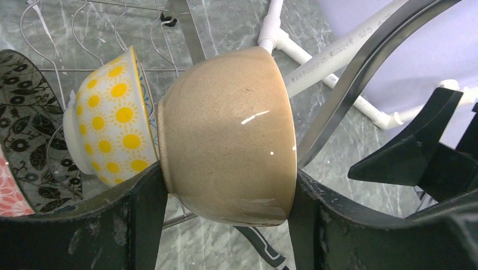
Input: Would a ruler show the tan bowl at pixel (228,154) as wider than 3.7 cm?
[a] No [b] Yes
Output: [b]
